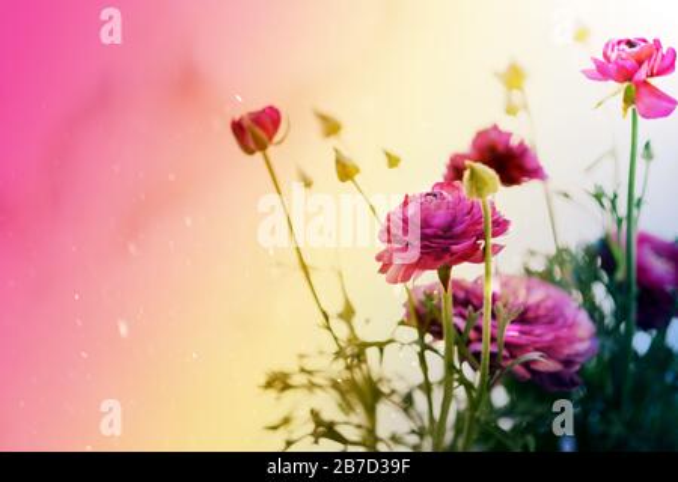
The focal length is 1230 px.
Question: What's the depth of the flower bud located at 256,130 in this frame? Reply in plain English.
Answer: 22.8 inches or so.

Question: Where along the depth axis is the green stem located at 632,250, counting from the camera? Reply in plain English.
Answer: Maybe 22.6 inches.

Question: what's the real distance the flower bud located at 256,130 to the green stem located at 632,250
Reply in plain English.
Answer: I'd say 7.2 inches.

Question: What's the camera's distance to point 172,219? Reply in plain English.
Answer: I'd estimate 22.9 inches.

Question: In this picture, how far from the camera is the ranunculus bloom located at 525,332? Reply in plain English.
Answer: Its depth is about 22.0 inches.

